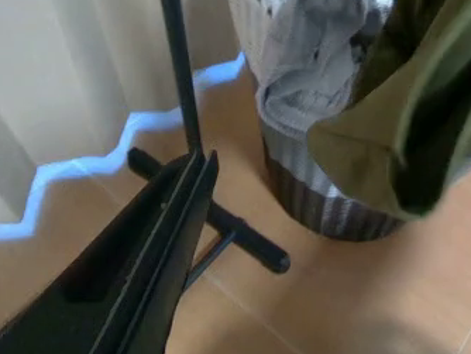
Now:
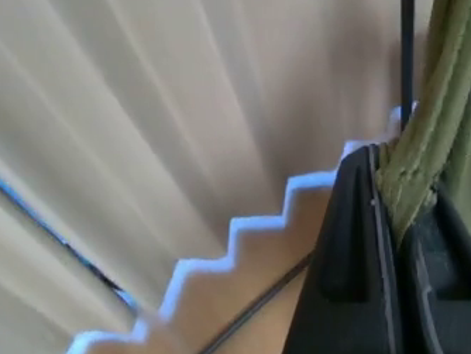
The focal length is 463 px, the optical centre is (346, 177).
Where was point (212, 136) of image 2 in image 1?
out of view
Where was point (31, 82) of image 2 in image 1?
out of view
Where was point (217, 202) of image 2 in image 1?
out of view
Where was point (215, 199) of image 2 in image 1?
out of view
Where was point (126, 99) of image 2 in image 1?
out of view
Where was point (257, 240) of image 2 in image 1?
out of view
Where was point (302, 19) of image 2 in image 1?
out of view
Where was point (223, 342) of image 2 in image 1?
out of view
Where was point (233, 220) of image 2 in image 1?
out of view
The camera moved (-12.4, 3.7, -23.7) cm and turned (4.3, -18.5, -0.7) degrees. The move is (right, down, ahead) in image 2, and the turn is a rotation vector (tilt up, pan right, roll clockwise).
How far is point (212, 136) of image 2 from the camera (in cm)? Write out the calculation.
Match in image 1: out of view, so can't triangulate
Estimated depth: about 90.1 cm
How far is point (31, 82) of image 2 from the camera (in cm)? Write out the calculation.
Match in image 1: out of view, so can't triangulate
Estimated depth: about 63.4 cm
